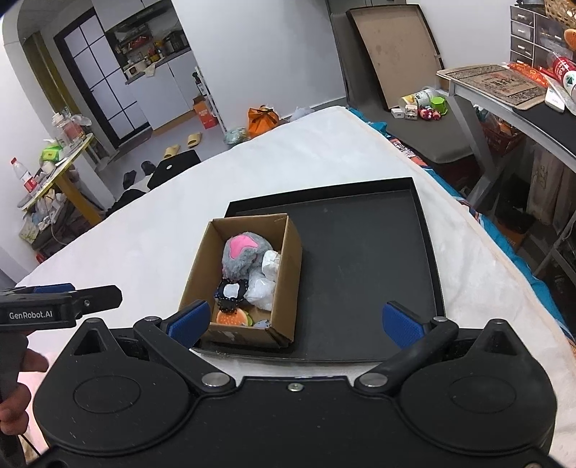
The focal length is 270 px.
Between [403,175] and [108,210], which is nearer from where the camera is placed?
[403,175]

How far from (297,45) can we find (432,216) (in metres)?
1.484

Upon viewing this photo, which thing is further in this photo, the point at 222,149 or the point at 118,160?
the point at 118,160

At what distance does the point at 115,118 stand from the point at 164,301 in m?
3.186

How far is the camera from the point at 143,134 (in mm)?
2659

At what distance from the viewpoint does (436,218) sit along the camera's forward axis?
0.442 meters

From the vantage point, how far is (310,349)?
1.214 ft

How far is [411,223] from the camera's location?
1.497 feet

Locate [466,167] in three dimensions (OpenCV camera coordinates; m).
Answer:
(0.477, -0.195, 0.621)

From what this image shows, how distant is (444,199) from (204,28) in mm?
1523

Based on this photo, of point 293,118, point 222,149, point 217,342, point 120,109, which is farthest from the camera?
point 120,109

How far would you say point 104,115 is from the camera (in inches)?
94.56

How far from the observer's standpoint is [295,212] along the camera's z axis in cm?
54.5

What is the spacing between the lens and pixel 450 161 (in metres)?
0.577

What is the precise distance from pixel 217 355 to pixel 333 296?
8.46 inches

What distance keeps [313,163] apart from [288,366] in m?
0.471

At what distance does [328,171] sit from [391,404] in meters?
0.600

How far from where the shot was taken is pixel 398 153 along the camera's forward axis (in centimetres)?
57.5

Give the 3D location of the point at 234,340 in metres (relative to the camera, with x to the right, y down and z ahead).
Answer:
(-0.086, 0.148, 0.361)

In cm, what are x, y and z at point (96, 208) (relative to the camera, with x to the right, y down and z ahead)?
(-140.6, -20.5, 151.7)

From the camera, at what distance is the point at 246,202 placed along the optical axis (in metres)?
0.576

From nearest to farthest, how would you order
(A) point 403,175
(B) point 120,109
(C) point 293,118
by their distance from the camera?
(A) point 403,175 < (C) point 293,118 < (B) point 120,109

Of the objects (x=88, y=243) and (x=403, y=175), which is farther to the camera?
(x=88, y=243)
